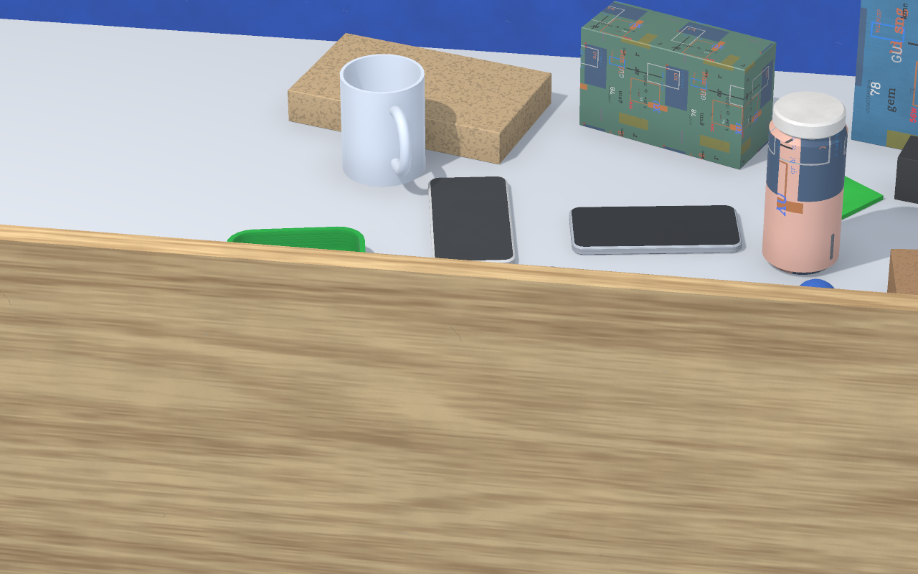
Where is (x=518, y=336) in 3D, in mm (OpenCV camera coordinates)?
(40, 33, 2005)

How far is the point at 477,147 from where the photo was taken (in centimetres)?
274.3

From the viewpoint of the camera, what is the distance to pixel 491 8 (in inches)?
121.30

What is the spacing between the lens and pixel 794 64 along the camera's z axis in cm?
306.1

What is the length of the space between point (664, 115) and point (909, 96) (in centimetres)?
22.4

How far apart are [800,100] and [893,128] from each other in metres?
0.25

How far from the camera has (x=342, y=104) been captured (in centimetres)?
269.4

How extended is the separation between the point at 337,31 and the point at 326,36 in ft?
0.04

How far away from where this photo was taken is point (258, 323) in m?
2.03

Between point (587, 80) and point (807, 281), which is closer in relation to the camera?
point (807, 281)

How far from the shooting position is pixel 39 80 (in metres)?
2.89

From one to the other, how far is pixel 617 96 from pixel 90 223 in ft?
1.64

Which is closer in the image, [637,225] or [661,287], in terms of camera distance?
[661,287]

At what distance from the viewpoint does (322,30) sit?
312.5cm

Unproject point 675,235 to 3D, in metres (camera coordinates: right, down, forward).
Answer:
(0.189, -0.045, 2.619)

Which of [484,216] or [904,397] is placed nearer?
[904,397]

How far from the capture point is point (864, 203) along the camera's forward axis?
105.19 inches
